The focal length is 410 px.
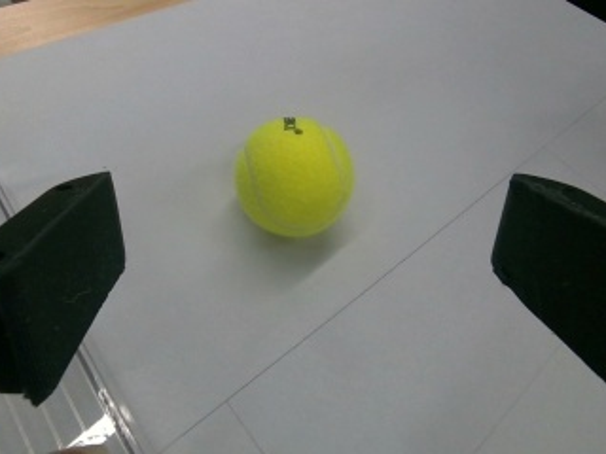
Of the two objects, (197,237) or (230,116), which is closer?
(197,237)

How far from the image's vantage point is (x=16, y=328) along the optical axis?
0.194 feet

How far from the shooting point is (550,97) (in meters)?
0.379

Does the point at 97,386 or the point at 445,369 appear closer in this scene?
the point at 97,386

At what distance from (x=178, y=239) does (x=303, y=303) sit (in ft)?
0.264

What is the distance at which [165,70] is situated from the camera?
1.019 ft

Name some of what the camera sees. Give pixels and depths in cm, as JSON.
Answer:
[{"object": "white table", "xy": [466, 104], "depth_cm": 35.1}, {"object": "tennis ball", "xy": [294, 176], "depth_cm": 20.1}]

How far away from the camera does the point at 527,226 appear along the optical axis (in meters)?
0.083

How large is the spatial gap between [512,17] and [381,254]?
0.354 meters

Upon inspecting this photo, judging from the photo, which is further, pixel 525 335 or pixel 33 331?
pixel 525 335

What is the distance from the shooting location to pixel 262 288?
22.7cm

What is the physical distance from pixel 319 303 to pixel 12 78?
0.269 m

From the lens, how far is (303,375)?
0.205 m

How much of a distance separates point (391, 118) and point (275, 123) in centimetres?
14.2

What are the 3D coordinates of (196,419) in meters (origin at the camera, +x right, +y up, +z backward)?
(-0.049, -0.088, -0.185)

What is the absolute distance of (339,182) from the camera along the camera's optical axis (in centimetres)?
21.2

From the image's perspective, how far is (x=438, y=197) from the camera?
0.945ft

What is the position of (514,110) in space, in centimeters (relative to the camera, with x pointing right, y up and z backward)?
(17.9, 9.9, -35.8)
